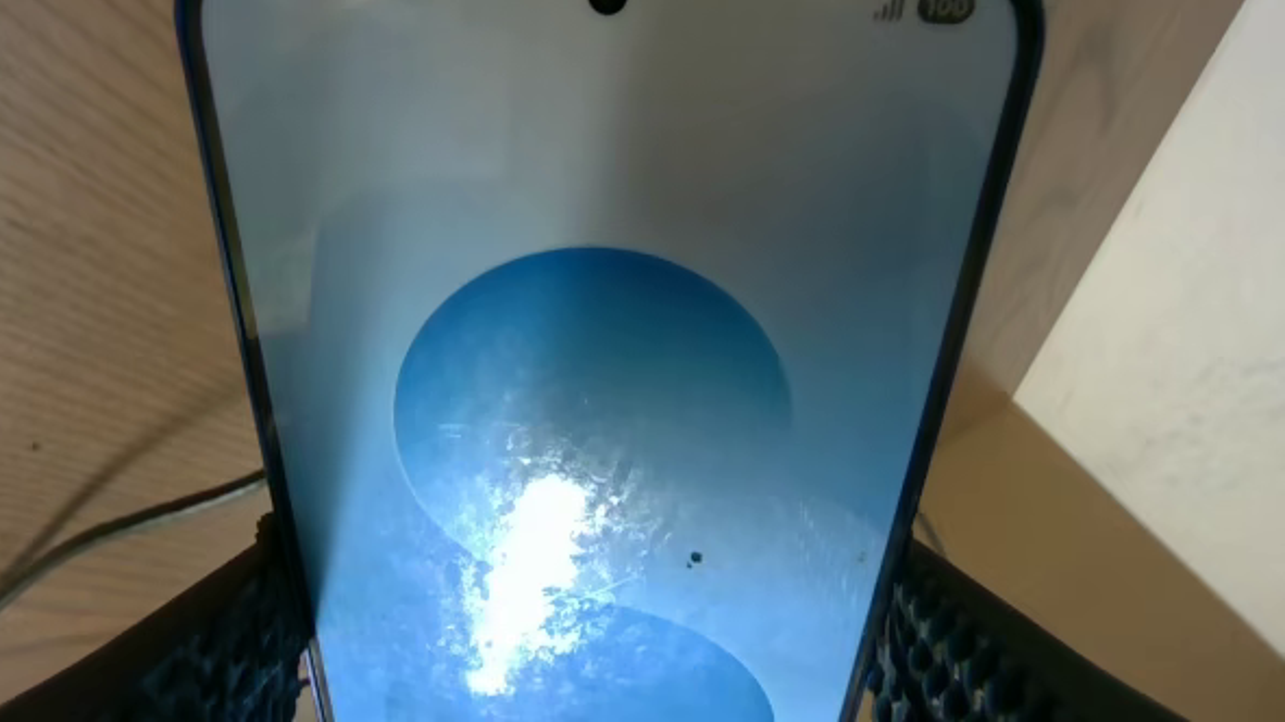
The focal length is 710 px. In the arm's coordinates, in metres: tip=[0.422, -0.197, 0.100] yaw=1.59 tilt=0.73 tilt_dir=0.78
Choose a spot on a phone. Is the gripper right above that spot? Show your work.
Phone: pixel (605, 166)
Going straight down, the gripper lands at: (587, 581)
Gap right in the picture ≈ 0.015 m
Gap up in the picture ≈ 0.051 m
Picture right, in the arm's axes = (cos(yaw), sin(yaw)) = (cos(1.59), sin(1.59)) = (-0.019, 1.000)
Picture up, in the arm's axes = (-sin(yaw), cos(yaw)) = (-1.000, -0.019)
Move = gap right × picture right + gap up × picture up = 0.015 × (-0.019, 1.000) + 0.051 × (-1.000, -0.019) = (-0.051, 0.014) m
Target = tip + move = (0.422, -0.197) + (-0.051, 0.014) = (0.371, -0.183) m
Distance to move = √((-0.051)² + 0.014²) = 0.053 m
Lined up (within 0.02 m)? 0.053 ≥ 0.02, so no
